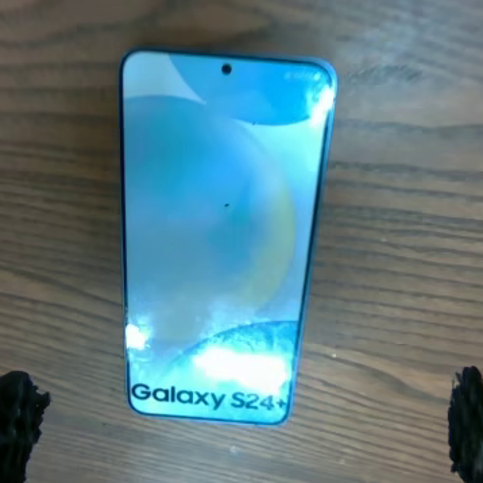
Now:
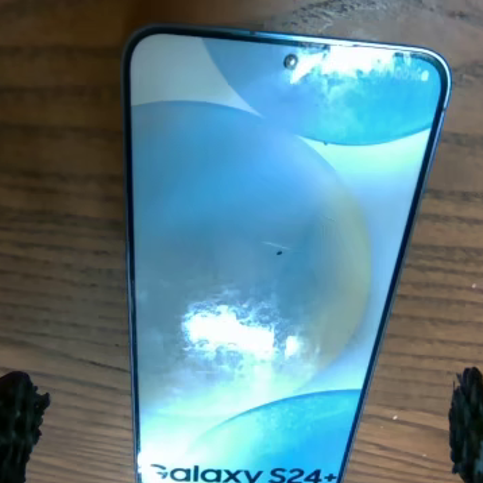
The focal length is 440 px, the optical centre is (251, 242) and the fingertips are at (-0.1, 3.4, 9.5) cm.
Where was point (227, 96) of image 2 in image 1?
[186, 92]
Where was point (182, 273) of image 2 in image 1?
[159, 224]
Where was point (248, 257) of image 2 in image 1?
[204, 209]
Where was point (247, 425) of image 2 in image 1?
[211, 350]
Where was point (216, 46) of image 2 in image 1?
[178, 59]
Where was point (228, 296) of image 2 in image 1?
[191, 241]
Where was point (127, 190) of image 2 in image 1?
[120, 163]
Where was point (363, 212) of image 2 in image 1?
[284, 175]
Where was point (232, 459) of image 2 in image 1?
[201, 382]
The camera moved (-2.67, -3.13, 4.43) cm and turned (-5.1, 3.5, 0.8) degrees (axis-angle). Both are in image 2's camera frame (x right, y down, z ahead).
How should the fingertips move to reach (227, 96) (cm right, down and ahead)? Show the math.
In image 1: (186, 92)
Lens distortion: small
With the camera's turn undone = (186, 92) rotated by (5.1, -3.5, -0.8) degrees = (153, 46)
Parallax in x = 153 - 227 = -74 px
Pixels from centre = 153 - 251 = -98 px
Depth = (focal length * move right - pixels from centre * move ahead) / parallax = (440 * (-2.67) - (-98) * 4.43) / (-74) = (-1174.8 - (-434.14)) / (-74) = -740.66 / (-74) = 10.0 cm
Right of the camera = (x - centre x) * depth / focal length = (227 - 251) * 10.0 / 440 = -0.5 cm
Down from the camera = (y - centre y) * depth / focal length = (96 - 242) * 10.0 / 440 = -3.3 cm
From the fingertips = (right, down, depth) - fingertips = (-0.5, -3.3, 10.0) - (-0.1, 3.4, 9.5) = (-0.4, -6.7, 0.5) cm
Would the fingertips close on that exact spot? no
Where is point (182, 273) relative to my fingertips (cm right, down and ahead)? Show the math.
In image 1: (159, 224)
Lens distortion: small
With the camera's turn undone = (159, 224) rotated by (5.1, -3.5, -0.8) degrees = (129, 185)
Parallax in y = 185 - 273 = -88 px
Pixels from centre = 185 - 242 = -57 px
Depth = (focal length * move down - pixels from centre * move ahead) / parallax = (440 * (-3.13) - (-57) * 4.43) / (-88) = (-1377.2 - (-252.51)) / (-88) = -1124.69 / (-88) = 12.8 cm
Right of the camera = (x - centre x) * depth / focal length = (182 - 251) * 12.8 / 440 = -2.0 cm
Down from the camera = (y - centre y) * depth / focal length = (273 - 242) * 12.8 / 440 = 0.9 cm
From the fingertips = (right, down, depth) - fingertips = (-2.0, 0.9, 12.8) - (-0.1, 3.4, 9.5) = (-1.9, -2.5, 3.3) cm
Would the fingertips close on that exact spot? no
